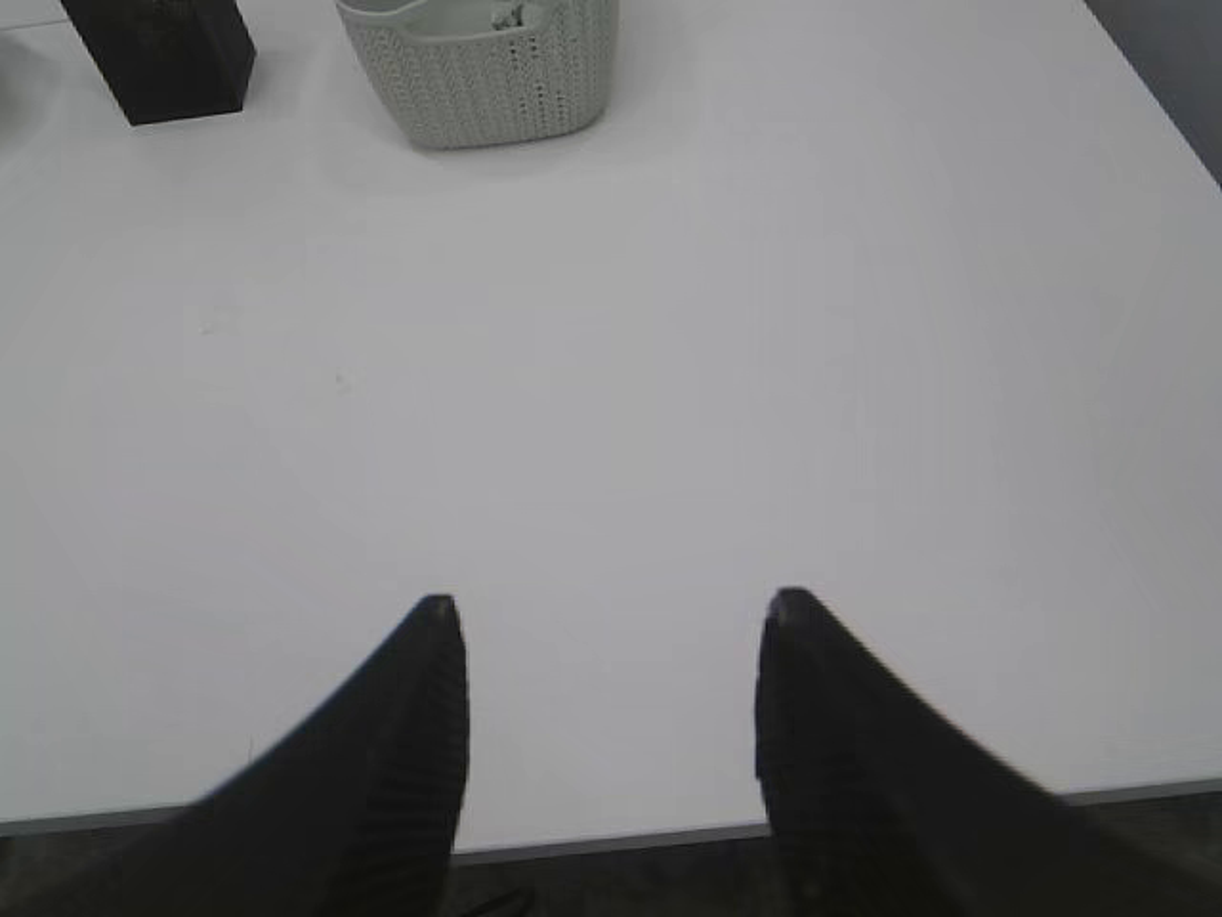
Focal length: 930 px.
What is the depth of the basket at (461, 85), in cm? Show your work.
Real span ≈ 13.2 cm
Edge pixels: (367, 74), (610, 74)
Span in pixels = 610 - 367 = 243 px
Distance from the camera = focal length * real span / span in pixels = 930 * 13.2 / 243 = 50.5 cm
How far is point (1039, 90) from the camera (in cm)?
53.4
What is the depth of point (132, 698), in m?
0.361
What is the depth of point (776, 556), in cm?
37.1
